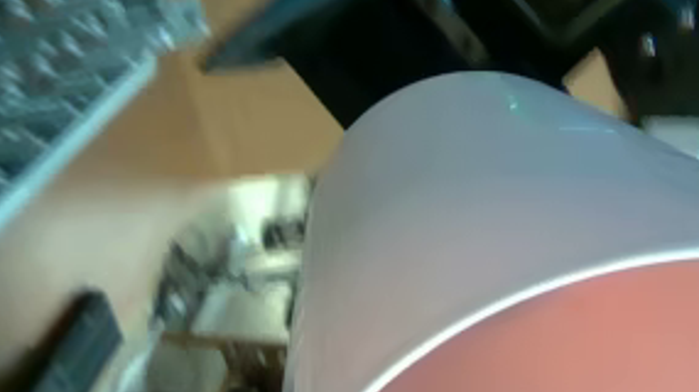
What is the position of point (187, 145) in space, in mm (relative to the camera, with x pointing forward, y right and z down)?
(979, -203, -63)

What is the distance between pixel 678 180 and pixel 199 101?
0.968 m

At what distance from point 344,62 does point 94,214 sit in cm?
53.2

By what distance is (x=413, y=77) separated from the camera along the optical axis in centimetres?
30.2

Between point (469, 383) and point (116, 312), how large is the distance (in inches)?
27.55

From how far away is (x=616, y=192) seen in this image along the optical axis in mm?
81

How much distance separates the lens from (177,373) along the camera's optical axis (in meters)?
2.532

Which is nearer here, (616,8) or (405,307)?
(405,307)

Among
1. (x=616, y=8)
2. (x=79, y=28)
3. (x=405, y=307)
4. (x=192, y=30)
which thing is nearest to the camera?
(x=405, y=307)

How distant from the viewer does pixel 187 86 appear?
0.995 metres

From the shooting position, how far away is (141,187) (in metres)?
0.856

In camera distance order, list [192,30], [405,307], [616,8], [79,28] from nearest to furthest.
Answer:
[405,307] < [616,8] < [79,28] < [192,30]

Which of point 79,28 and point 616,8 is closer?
point 616,8

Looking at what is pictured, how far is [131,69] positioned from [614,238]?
747mm

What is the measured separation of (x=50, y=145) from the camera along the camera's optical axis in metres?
0.653

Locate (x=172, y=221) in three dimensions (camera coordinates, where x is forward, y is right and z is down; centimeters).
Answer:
(91.9, -20.7, 3.0)

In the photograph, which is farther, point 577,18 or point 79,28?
point 79,28

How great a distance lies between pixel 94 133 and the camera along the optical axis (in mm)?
778

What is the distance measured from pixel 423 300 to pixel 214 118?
97.6 cm

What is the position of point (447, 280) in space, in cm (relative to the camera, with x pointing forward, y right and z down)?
(7.7, 0.9, 0.8)

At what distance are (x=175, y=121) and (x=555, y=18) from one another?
752 mm

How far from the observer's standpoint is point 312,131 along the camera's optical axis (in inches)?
39.92

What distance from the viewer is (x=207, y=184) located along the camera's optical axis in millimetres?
1021
